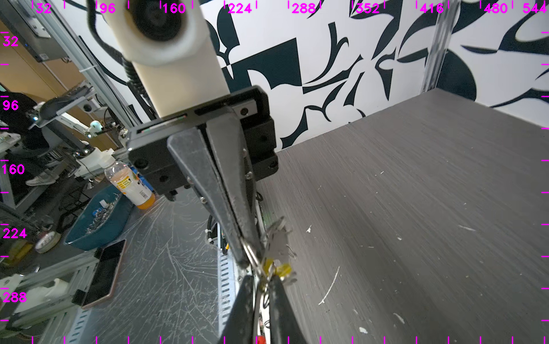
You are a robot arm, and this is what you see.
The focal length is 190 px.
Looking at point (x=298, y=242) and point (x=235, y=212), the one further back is point (x=298, y=242).
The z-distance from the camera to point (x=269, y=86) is sixty-three centimetres.
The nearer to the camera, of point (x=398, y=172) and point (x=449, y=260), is point (x=449, y=260).
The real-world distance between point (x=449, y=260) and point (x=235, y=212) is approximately forty-four centimetres.
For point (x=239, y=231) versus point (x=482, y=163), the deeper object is point (x=482, y=163).
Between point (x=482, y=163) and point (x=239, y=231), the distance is sixty-three centimetres.
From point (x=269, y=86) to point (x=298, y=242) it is forty-six centimetres.
